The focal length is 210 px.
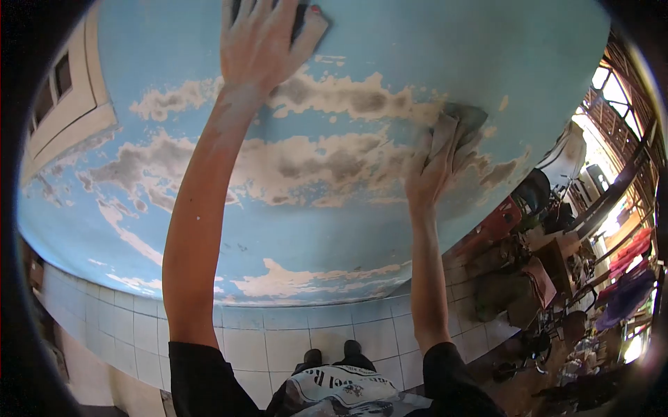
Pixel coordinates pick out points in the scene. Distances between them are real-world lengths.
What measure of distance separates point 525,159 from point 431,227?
33.2 centimetres

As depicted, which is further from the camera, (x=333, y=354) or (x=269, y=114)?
(x=333, y=354)

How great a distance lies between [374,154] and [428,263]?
0.197 metres

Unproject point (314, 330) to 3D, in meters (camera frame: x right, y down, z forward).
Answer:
(-0.205, 0.782, 1.258)

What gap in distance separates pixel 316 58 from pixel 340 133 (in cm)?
11.2

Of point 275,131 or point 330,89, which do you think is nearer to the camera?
point 330,89

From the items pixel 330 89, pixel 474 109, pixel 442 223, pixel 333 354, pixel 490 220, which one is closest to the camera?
pixel 330 89

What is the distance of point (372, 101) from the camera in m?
0.240

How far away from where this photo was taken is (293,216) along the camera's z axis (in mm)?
439

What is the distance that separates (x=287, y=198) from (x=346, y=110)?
0.643 feet

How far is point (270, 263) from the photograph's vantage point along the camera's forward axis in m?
0.618

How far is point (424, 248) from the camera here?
1.090ft

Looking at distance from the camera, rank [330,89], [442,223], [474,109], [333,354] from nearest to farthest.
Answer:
[330,89]
[474,109]
[442,223]
[333,354]

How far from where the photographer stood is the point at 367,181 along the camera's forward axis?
1.225ft

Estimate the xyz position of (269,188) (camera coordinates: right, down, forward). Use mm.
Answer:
(-131, -43, 349)

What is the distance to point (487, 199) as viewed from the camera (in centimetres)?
50.9

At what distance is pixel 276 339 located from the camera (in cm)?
118.1

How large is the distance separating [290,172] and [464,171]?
0.337m

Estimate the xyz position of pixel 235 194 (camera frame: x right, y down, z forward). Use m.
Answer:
(-0.194, -0.034, 0.341)

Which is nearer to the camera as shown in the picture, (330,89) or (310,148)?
(330,89)

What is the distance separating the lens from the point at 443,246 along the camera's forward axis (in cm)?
74.7

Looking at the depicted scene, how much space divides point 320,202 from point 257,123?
201 millimetres

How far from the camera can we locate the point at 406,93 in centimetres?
23.2
